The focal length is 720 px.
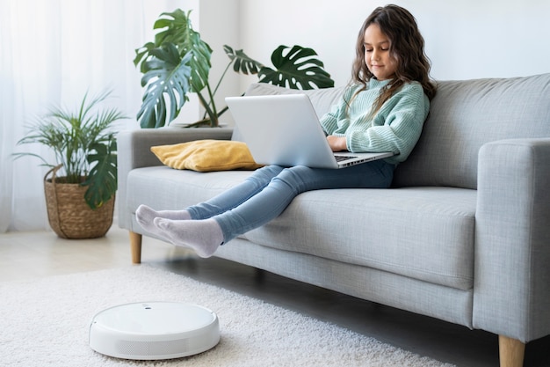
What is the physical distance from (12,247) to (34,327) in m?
1.52

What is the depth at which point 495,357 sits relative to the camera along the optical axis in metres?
1.90

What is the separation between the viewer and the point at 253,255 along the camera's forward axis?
242cm

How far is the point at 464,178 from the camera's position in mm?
2275

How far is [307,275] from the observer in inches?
86.4

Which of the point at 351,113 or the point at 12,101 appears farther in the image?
the point at 12,101

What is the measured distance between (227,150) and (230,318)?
830 mm

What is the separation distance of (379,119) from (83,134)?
191cm

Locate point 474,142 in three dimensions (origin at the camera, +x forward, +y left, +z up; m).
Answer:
(2.27, -0.62, 0.13)

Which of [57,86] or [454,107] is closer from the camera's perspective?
[454,107]

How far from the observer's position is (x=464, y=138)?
2.30 meters

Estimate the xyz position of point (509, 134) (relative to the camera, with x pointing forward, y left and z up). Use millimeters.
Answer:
(2188, -709, 149)

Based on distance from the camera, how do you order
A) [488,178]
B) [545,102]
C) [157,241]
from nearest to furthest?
[488,178] < [545,102] < [157,241]

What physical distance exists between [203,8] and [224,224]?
2.65 metres

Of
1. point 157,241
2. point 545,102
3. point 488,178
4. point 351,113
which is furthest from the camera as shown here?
point 157,241

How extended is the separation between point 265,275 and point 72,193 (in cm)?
134

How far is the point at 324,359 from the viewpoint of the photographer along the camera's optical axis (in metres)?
1.84

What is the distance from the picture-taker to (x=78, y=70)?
4.17 metres

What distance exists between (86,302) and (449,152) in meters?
1.29

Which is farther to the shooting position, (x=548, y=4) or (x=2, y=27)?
(x=2, y=27)

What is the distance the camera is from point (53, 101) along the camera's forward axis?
4.03m

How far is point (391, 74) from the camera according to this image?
8.30 ft

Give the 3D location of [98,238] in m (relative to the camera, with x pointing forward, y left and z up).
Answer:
(3.76, 0.92, -0.29)
